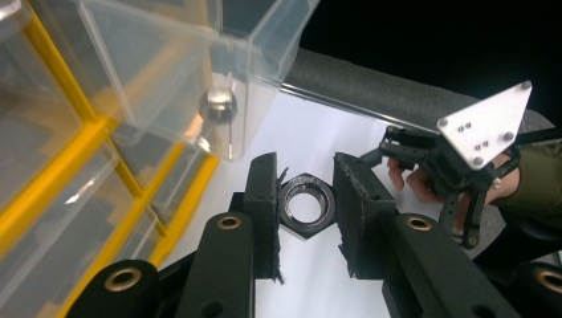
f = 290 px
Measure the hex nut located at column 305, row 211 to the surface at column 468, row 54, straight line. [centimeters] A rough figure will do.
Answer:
128 centimeters.
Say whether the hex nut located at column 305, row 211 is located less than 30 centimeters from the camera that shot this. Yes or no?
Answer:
No.
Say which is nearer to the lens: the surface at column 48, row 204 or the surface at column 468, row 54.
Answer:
The surface at column 48, row 204.
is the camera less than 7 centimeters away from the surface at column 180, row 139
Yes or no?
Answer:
No.
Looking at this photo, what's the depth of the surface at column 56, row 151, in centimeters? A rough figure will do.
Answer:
15 centimeters.
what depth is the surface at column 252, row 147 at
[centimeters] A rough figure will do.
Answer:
44 centimeters.
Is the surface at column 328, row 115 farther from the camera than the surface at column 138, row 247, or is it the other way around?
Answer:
The surface at column 328, row 115.
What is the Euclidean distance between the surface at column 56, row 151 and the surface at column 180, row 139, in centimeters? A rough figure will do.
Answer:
7 centimeters.
